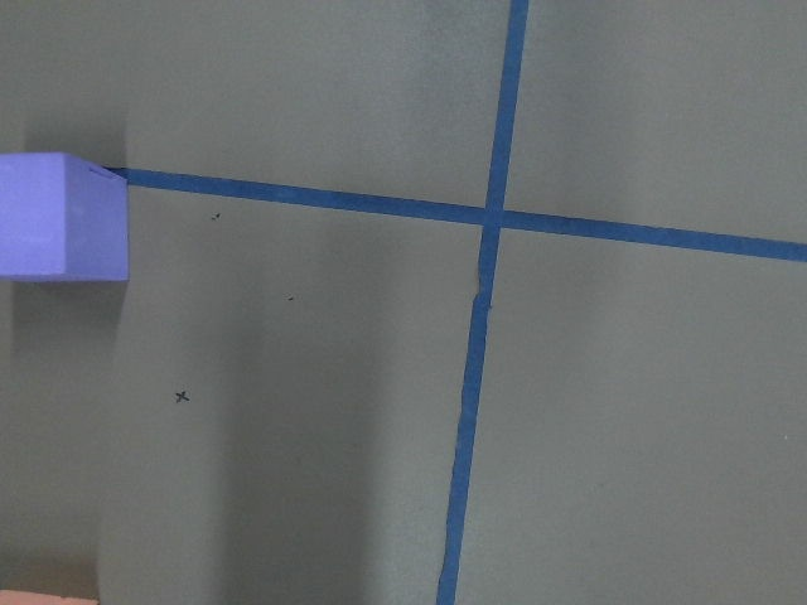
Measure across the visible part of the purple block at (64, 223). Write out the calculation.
True size: about 6.1 cm
Edge pixels: (64, 154), (64, 280)
Size in the image = 280 - 154 = 126 px
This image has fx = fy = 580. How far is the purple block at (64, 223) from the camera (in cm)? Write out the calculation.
Depth = focal length * true size / size in the image = 580 * 6.1 / 126 = 28.1 cm
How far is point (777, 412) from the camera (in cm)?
32.6
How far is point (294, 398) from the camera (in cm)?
33.6
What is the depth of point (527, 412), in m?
0.331
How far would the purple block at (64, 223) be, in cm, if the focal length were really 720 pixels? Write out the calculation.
Depth = focal length * true size / size in the image = 720 * 6.1 / 126 = 34.9 cm
